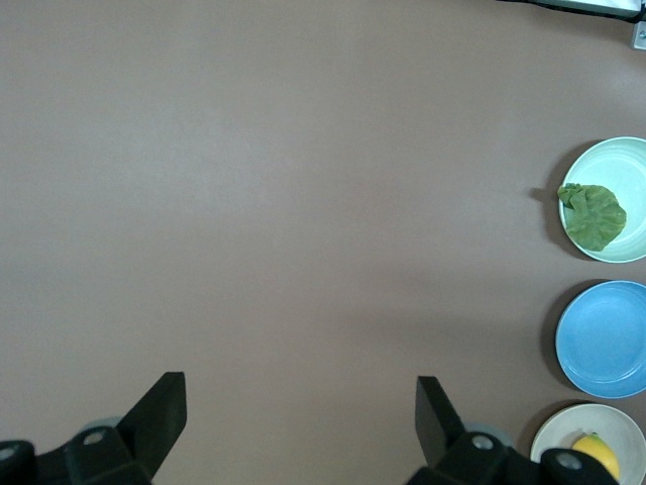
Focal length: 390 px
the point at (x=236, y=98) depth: 61 cm
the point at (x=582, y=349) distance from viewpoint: 65 cm
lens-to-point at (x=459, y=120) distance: 62 cm
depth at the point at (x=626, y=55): 62 cm
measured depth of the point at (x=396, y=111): 62 cm
